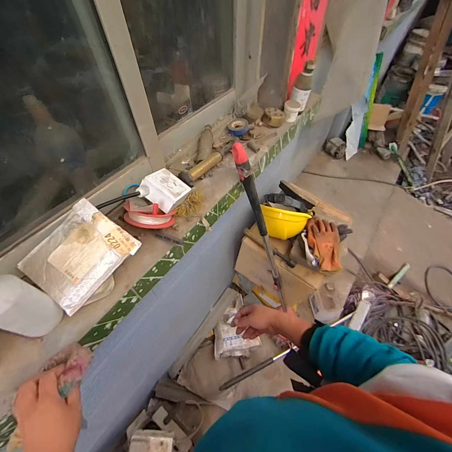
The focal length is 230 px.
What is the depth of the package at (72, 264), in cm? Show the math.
Edge pixels: (112, 221), (44, 292)
Real span ≈ 18.9 cm
Apparent span = √((112 - 44)² + (292 - 221)²) = 98 px
Distance = focal length · real span / apparent span = 230 · 18.9 / 98 = 44.4 cm
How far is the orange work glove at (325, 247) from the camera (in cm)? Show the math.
Edge pixels: (321, 219), (324, 271)
Real span ≈ 21.0 cm
Apparent span = √((324 - 321)² + (271 - 219)²) = 52 px
Distance = focal length · real span / apparent span = 230 · 21.0 / 52 = 92.9 cm
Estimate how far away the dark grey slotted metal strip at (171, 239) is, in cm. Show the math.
Edge pixels: (154, 233), (183, 244)
Real span ≈ 7.2 cm
Apparent span = √((183 - 154)² + (244 - 233)²) = 31 px
Distance = focal length · real span / apparent span = 230 · 7.2 / 31 = 53.4 cm
